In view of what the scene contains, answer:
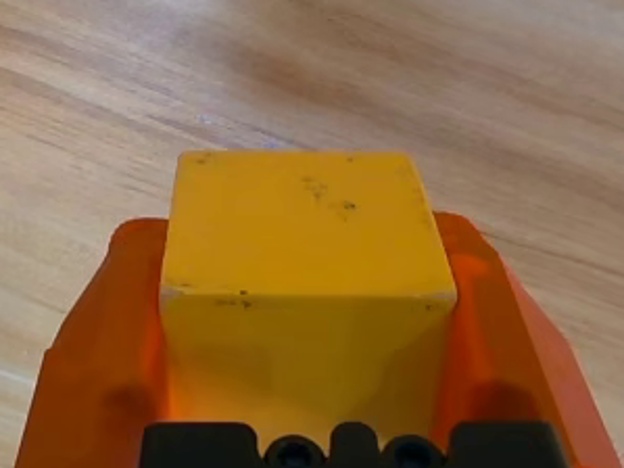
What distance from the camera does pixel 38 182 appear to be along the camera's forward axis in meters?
0.218

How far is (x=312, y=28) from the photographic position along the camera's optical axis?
0.199 meters

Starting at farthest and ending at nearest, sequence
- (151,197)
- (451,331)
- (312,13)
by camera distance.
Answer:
(151,197), (312,13), (451,331)

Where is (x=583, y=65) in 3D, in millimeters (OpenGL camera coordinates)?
(67, 42, -205)

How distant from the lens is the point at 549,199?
0.728 ft

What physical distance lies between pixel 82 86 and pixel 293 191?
0.097 metres

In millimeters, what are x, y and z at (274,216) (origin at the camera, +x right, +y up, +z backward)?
(-6, 3, -128)

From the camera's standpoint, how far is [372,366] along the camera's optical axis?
0.124 meters

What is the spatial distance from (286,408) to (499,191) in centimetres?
11.3

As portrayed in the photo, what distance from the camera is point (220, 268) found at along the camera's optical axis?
119mm

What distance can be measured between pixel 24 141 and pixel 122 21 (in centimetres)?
4.3

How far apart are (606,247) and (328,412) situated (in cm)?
12.8

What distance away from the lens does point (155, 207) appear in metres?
0.222

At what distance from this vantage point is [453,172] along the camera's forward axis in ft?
0.714

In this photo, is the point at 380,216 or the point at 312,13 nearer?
the point at 380,216

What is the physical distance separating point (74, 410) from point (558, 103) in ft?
0.503

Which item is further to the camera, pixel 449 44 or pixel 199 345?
pixel 449 44

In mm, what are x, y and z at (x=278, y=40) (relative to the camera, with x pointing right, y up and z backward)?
(-8, 48, -201)

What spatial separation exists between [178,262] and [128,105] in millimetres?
100

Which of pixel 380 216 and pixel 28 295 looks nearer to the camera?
pixel 380 216

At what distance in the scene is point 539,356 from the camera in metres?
0.107

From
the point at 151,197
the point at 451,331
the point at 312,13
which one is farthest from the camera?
the point at 151,197

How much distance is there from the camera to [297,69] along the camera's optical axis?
204 millimetres
